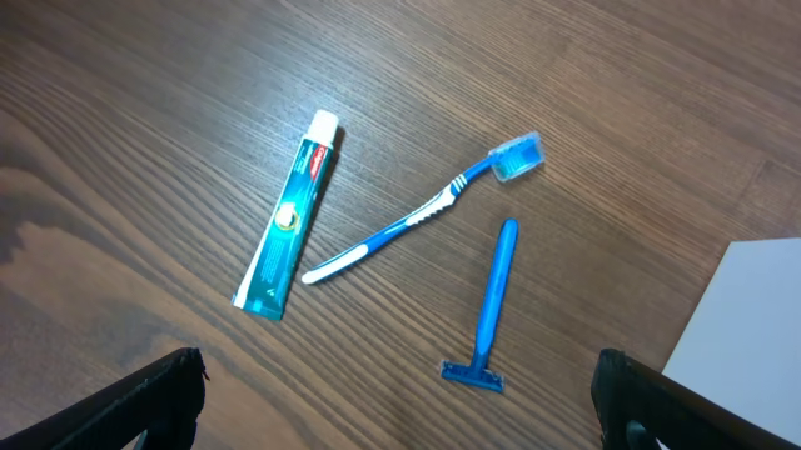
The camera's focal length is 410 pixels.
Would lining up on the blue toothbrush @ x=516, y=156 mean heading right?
yes
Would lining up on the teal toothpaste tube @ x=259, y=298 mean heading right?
no
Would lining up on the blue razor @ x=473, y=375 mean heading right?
yes
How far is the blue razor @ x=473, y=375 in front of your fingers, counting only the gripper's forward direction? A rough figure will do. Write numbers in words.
twelve centimetres
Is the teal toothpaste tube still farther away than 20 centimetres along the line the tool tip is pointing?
no
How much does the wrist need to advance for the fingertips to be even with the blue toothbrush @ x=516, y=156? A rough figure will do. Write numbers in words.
twenty centimetres
